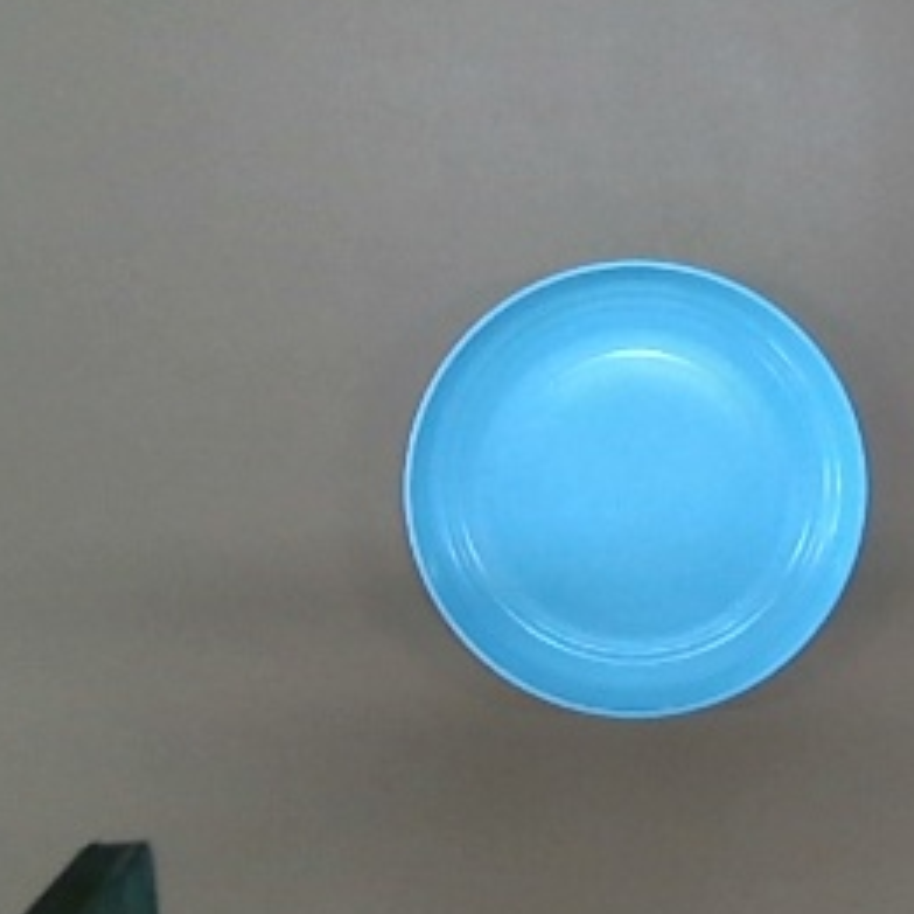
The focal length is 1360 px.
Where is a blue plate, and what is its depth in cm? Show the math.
Pixel: (635, 488)
Opposite edges: (404, 490), (866, 490)
Apparent span = 866 − 404 = 462 px
Physical span ≈ 19.7 cm
Distance from the camera = focal length × physical span / apparent span = 1360 × 19.7 / 462 = 58.0 cm
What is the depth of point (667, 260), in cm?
60.0
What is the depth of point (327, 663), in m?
0.607
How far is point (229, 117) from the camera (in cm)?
59.0
